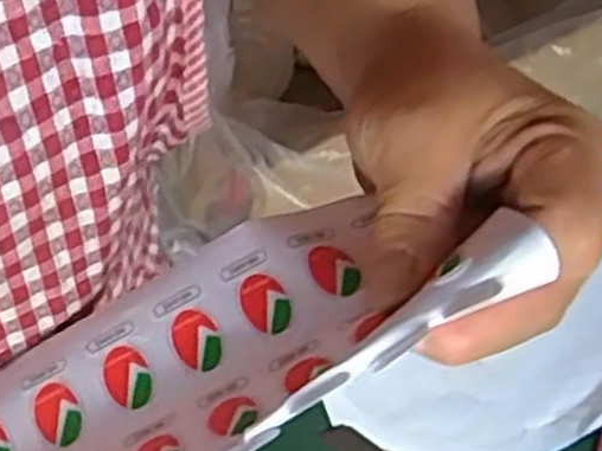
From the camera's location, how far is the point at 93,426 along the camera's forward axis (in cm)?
25.2

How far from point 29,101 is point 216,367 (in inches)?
3.50

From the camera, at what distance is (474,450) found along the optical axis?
1.805 feet

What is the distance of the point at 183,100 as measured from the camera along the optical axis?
277 millimetres

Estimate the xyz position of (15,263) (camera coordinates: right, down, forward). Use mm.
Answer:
(-79, 10, 250)

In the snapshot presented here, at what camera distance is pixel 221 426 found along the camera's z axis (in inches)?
9.26

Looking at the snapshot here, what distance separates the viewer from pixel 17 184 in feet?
0.757

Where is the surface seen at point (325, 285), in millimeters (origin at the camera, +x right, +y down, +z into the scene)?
(6, 17, 263)

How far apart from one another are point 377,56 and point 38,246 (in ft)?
0.402

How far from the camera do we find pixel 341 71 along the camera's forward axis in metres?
0.336

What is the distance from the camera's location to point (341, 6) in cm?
32.4

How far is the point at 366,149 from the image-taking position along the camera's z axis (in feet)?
0.895

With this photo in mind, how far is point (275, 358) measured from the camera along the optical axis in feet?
0.834

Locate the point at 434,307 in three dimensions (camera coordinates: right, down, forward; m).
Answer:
(0.032, 0.020, 0.229)
